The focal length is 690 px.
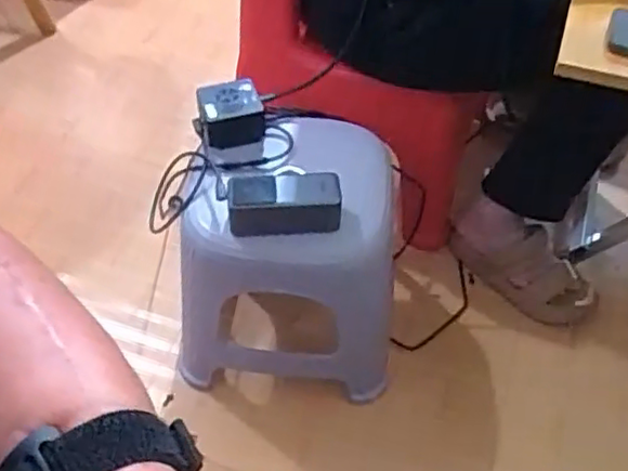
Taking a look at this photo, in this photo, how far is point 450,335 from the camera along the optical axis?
110.6 centimetres

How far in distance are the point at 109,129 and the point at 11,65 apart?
37.8cm

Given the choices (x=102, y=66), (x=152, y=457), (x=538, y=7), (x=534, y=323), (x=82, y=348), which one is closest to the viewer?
(x=152, y=457)

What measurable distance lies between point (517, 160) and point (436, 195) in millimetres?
142

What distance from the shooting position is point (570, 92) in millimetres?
1095

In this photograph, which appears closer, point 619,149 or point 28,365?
point 28,365

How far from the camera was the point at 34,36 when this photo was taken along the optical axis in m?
1.81

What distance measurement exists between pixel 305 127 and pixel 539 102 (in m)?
0.39

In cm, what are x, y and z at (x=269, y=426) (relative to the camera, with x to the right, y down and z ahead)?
(-6.8, 28.7, 102.6)

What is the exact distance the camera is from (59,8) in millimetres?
1801

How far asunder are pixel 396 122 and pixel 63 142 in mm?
814

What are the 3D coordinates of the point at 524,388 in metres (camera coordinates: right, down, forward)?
(0.321, 0.234, 1.059)

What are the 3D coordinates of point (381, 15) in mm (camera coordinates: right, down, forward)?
(108, -354, 1133)

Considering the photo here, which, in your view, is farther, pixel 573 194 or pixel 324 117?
pixel 573 194

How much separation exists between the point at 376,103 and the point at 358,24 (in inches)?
6.41

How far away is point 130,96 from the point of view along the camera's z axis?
164.3cm

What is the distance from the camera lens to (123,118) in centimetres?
159.6

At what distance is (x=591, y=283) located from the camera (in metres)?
1.12

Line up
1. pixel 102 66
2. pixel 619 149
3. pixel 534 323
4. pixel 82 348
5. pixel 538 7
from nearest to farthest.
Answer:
pixel 82 348, pixel 538 7, pixel 534 323, pixel 619 149, pixel 102 66

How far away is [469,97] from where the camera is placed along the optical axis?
1044 millimetres

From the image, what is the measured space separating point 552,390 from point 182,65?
3.600ft

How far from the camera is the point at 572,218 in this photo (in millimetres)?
1126

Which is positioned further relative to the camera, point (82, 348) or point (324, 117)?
point (324, 117)
